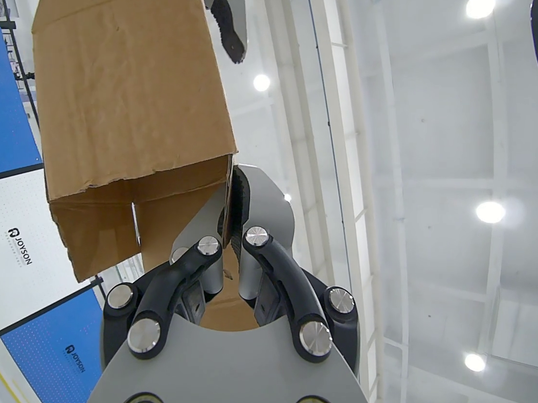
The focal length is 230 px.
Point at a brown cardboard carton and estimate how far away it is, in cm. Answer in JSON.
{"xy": [135, 124], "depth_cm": 9.5}
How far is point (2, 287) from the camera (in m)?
2.10
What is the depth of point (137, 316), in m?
0.06
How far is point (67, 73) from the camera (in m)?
0.10
